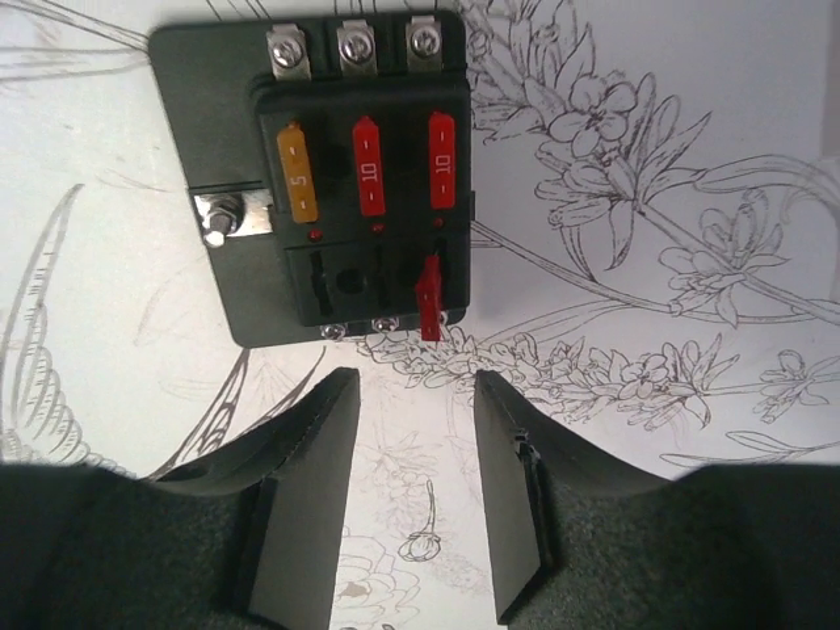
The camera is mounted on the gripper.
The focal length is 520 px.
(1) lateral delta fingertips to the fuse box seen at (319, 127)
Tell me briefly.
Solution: Looks like 1.7 centimetres left.
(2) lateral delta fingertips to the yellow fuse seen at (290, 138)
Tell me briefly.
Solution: Looks like 2.1 centimetres left.
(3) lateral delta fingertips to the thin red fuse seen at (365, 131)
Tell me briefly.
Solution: Looks like 0.6 centimetres left.
